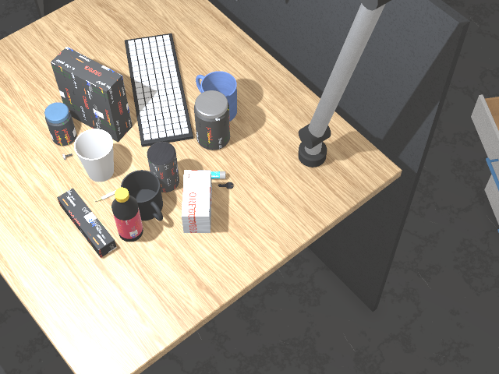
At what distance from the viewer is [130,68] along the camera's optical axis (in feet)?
6.831

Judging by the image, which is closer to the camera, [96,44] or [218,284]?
[218,284]

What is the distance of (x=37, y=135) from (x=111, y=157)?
25.4 centimetres

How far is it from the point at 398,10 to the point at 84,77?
28.47 inches

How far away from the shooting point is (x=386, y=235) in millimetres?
2301

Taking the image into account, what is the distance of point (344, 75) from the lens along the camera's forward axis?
1.588 meters

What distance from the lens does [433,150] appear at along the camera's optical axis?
305.6 centimetres

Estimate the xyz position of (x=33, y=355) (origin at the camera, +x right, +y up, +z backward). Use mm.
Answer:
(-710, -554, -2598)

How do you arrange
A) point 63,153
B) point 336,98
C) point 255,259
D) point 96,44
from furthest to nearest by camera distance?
point 96,44
point 63,153
point 255,259
point 336,98

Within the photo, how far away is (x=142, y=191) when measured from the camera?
188.4 centimetres

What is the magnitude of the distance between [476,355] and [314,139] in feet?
3.854

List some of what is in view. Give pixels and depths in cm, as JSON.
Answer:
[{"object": "box", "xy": [92, 93], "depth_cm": 184.9}, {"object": "can", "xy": [164, 165], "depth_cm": 179.0}]

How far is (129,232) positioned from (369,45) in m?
0.702

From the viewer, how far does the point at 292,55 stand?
215.3 cm

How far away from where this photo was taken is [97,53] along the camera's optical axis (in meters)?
2.131

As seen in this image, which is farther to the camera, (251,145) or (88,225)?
(251,145)

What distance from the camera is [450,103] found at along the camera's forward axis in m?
3.185

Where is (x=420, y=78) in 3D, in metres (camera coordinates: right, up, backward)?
(0.380, 0.241, -1.758)
